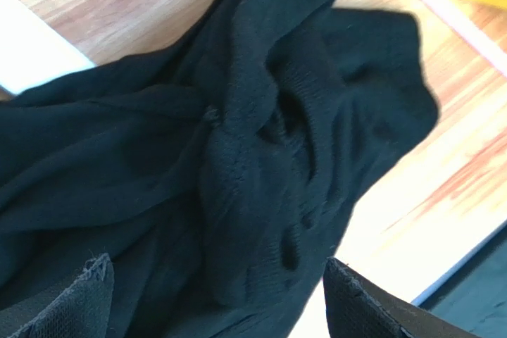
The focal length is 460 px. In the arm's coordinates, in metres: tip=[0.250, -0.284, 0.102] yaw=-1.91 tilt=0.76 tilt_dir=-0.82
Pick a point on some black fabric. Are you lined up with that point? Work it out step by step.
Black fabric: at (186, 161)
Going straight down, the gripper lands at: (161, 224)
Offset right in the image ≈ 0.008 m
Offset up in the image ≈ 0.028 m
Image right, in the arm's axes = (cos(yaw), sin(yaw)) = (cos(-1.91), sin(-1.91)) = (-0.333, -0.943)
Image up, in the arm's axes = (-sin(yaw), cos(yaw)) = (0.943, -0.333)
Move = offset right × image right + offset up × image up = 0.008 × (-0.333, -0.943) + 0.028 × (0.943, -0.333) = (0.024, -0.017) m
New position = tip + move = (0.250, -0.284) + (0.024, -0.017) = (0.274, -0.301) m
Distance to move = √(0.024² + (-0.017)²) = 0.029 m
Lined up (within 0.02 m)? 0.029 ≥ 0.02, so no
